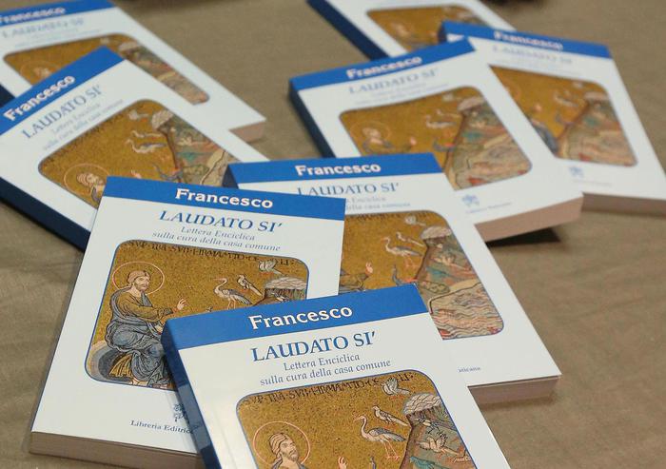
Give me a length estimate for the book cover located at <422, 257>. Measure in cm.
Approximately 18.7 cm.
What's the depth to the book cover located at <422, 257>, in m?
Depth: 0.751 m.
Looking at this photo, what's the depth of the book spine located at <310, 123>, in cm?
Around 86.3 cm.
